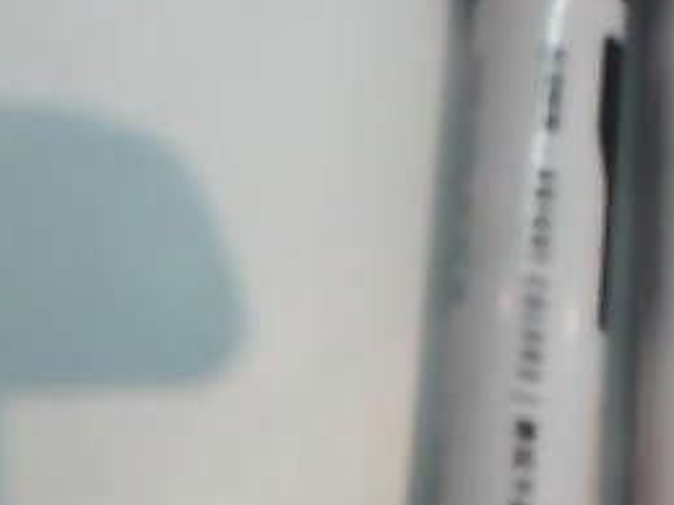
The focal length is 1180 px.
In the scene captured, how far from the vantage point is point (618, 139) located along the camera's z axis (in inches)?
4.75

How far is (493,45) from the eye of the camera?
11.2 cm

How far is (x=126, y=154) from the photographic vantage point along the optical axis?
11.4 cm

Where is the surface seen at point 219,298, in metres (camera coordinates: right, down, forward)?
(-0.011, 0.004, 0.113)

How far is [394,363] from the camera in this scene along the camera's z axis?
4.50 inches

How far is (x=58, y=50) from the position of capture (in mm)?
115

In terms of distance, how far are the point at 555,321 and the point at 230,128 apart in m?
0.036

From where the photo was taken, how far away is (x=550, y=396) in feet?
0.343

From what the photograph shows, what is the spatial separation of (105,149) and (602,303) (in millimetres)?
48

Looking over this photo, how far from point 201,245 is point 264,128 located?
13 mm

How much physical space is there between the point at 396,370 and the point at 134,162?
31 millimetres

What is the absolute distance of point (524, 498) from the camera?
10.2 cm

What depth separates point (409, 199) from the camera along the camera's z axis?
0.385 feet

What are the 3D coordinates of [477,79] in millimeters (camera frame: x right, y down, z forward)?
(13, -16, 113)

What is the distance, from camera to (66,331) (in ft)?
0.362

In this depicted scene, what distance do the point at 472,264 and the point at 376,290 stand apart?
0.037ft

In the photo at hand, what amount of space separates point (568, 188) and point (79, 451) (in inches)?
1.97

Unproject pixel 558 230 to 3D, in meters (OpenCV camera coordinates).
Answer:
(0.020, -0.002, 0.108)
